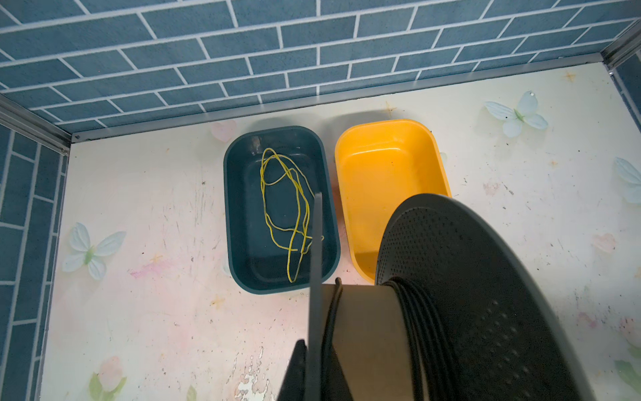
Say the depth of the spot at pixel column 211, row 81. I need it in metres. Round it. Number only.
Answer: 0.42
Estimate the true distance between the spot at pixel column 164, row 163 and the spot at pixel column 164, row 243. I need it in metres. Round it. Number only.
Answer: 0.15
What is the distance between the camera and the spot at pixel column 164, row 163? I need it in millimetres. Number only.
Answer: 443
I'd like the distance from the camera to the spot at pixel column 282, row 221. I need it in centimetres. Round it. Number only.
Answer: 40
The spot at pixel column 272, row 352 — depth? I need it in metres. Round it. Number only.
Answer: 0.36
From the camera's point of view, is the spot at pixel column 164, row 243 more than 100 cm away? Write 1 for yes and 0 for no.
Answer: 0
